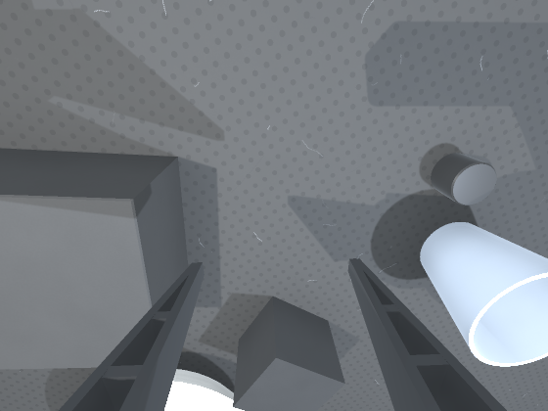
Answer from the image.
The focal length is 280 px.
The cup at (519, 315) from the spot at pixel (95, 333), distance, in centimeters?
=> 27.3 cm
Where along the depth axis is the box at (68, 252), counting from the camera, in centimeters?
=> 13.4 cm
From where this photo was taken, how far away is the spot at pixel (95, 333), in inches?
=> 6.1 in
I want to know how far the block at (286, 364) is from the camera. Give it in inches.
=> 7.6 in
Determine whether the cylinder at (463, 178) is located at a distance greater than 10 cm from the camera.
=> yes
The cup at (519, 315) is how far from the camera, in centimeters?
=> 19.3 cm
